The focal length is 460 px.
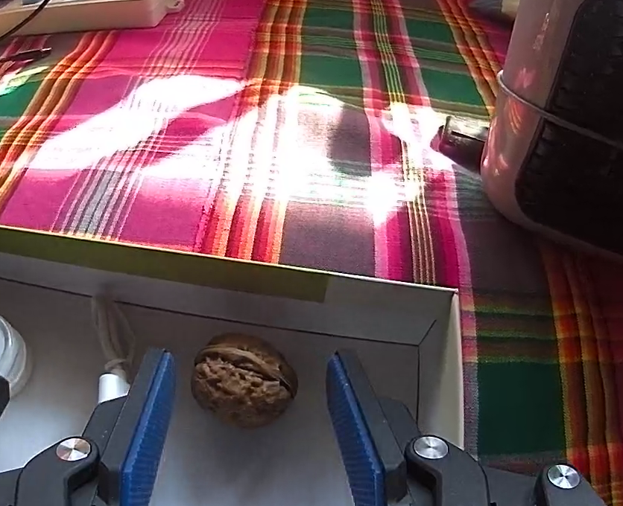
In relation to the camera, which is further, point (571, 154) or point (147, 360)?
point (571, 154)

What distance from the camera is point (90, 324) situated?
14.7 centimetres

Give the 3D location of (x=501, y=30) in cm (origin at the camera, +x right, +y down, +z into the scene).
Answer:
(16.0, -17.7, 31.9)

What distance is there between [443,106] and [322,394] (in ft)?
0.588

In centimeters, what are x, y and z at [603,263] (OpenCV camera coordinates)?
(13.7, 0.5, 18.3)

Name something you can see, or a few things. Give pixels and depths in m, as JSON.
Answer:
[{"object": "brown walnut", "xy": [245, 379], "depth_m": 0.118}]

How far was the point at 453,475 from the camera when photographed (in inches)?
2.81

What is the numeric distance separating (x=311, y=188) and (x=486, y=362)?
0.101 metres

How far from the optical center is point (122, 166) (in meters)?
0.196

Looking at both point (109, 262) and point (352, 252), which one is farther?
point (352, 252)

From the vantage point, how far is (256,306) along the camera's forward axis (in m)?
0.141

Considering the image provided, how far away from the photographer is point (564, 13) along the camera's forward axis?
0.116 m

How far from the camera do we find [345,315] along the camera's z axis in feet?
0.457

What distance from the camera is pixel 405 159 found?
0.686ft

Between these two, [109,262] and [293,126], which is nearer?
[109,262]

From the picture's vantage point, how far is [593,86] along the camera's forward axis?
0.412 ft

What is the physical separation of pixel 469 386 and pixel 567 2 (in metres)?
0.131

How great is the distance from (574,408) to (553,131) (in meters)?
0.099
